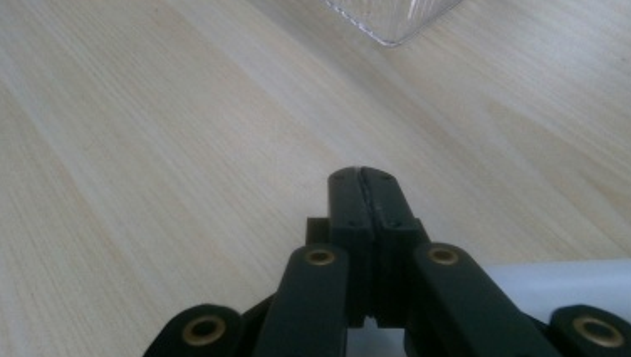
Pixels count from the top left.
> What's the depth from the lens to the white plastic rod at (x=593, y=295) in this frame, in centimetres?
9.1 cm
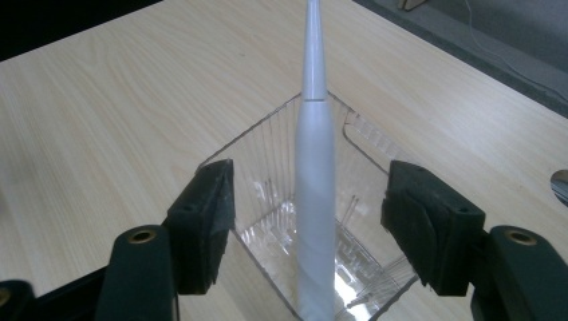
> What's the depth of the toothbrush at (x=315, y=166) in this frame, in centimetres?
16.2 cm
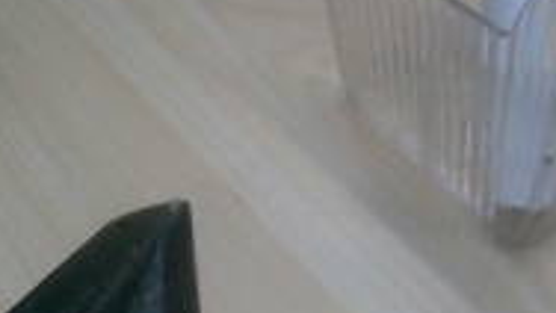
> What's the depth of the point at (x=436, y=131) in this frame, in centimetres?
20.4 cm
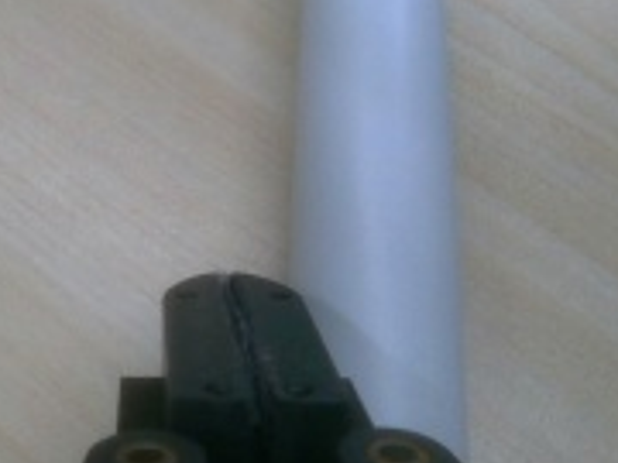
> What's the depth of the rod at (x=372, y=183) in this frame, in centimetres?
13.1 cm
